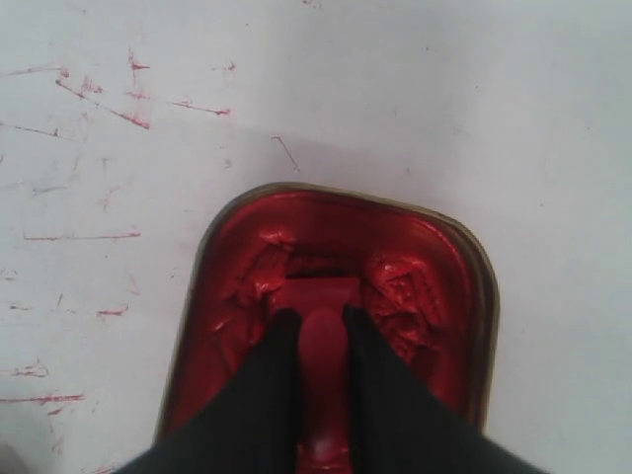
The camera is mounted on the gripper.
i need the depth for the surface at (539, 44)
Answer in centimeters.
Estimated at 21.5 cm.
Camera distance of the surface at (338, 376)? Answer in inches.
Approximately 3.8 in.
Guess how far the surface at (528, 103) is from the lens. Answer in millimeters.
That's 208 mm.
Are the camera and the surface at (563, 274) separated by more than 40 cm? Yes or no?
no
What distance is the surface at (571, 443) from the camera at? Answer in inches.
I'd say 7.1 in.
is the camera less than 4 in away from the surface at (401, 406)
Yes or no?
yes
